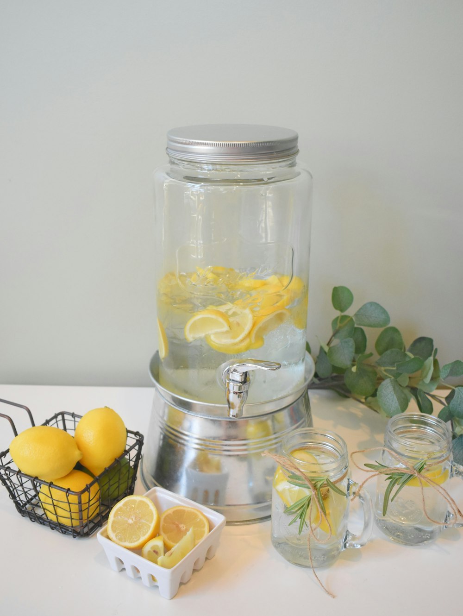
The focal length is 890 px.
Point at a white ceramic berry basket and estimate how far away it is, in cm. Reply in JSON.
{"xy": [154, 569], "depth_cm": 89.0}
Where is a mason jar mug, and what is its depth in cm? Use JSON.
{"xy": [301, 508], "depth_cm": 91.4}
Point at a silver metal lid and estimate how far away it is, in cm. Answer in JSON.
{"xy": [232, 142], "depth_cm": 91.6}
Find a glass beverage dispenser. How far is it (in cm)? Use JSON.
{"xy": [229, 306], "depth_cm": 97.8}
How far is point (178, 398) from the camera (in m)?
1.004
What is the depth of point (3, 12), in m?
1.088
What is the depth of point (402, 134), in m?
1.147
